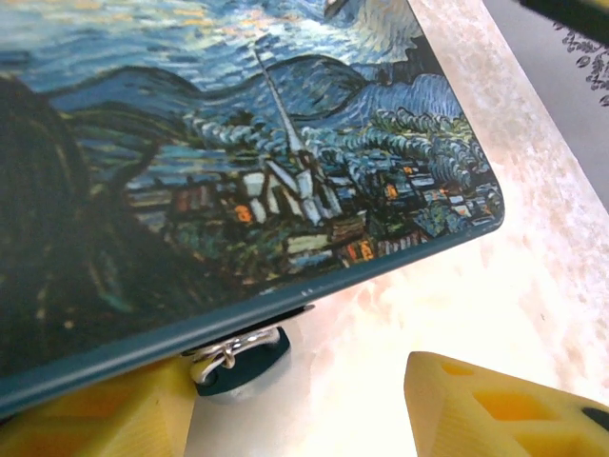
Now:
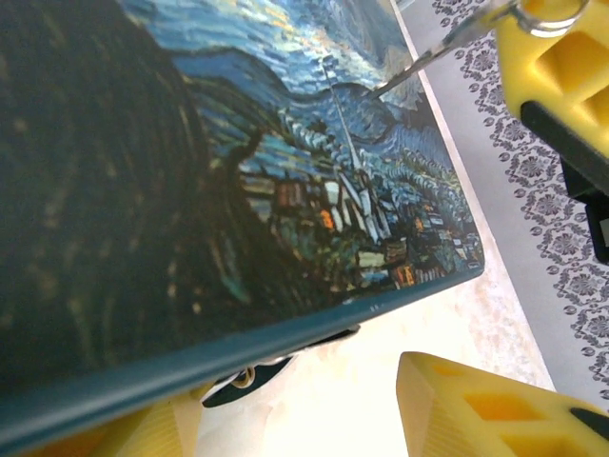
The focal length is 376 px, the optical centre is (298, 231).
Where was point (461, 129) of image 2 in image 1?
[525, 40]
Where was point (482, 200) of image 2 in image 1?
[559, 117]
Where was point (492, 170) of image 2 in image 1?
[568, 81]
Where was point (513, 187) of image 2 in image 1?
[597, 94]
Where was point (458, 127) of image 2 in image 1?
[520, 39]
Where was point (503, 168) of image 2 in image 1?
[583, 74]
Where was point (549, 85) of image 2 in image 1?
out of view
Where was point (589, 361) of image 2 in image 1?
out of view
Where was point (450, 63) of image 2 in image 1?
out of view
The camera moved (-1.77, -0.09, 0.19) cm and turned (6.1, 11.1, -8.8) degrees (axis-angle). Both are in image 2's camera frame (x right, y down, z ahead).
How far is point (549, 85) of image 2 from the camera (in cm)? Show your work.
In image 1: out of view, so can't triangulate
Depth ~ 7.5 cm
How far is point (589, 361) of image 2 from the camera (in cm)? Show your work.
In image 1: out of view, so can't triangulate
Depth ~ 50.7 cm
